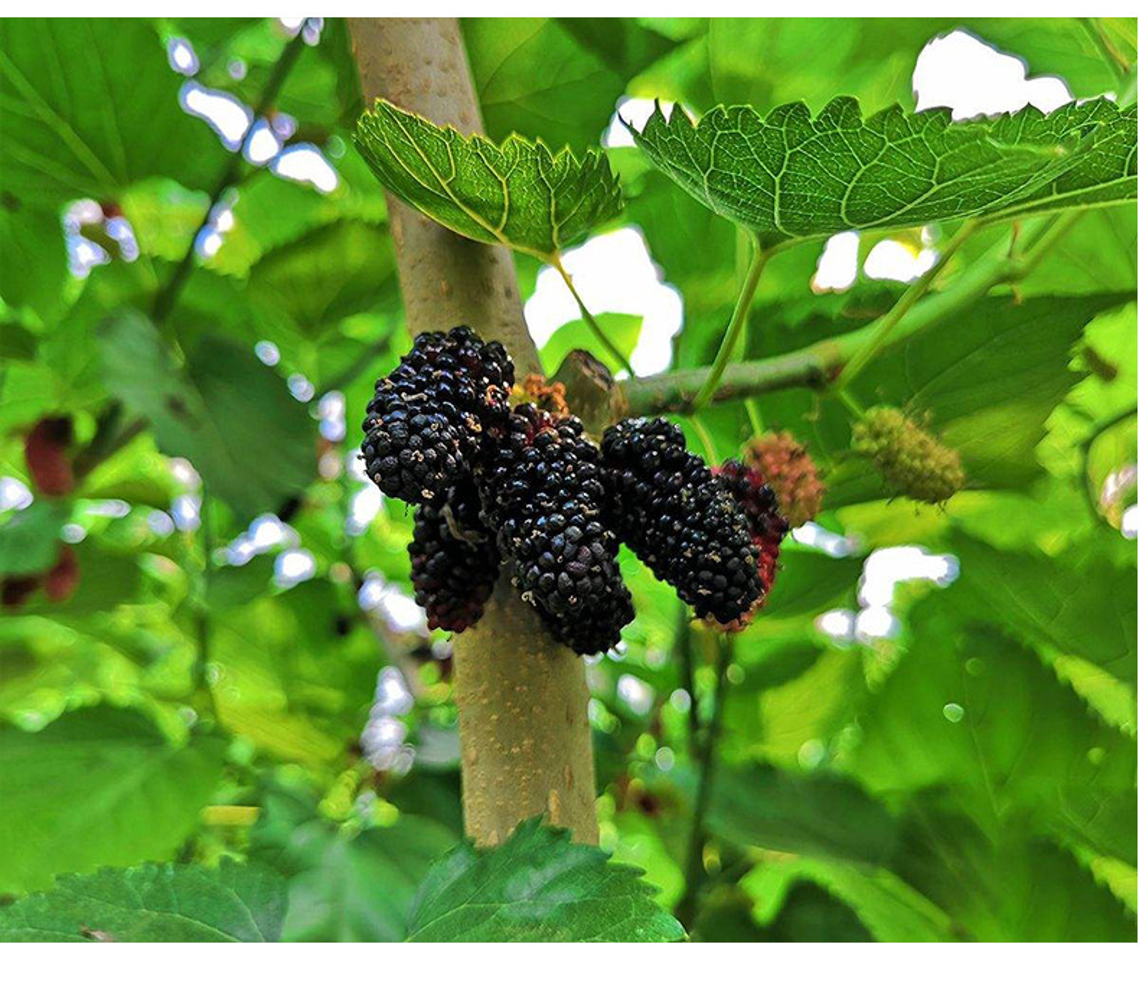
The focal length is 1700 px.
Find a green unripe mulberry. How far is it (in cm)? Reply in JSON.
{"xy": [907, 456], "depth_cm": 21.5}
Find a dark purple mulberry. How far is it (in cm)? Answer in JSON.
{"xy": [557, 528], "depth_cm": 16.8}
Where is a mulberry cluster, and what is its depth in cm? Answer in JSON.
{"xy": [557, 500], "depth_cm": 17.0}
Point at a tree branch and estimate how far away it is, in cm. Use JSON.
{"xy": [511, 634], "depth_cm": 18.5}
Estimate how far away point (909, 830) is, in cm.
24.2
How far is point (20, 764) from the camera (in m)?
0.244
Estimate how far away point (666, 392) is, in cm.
19.7
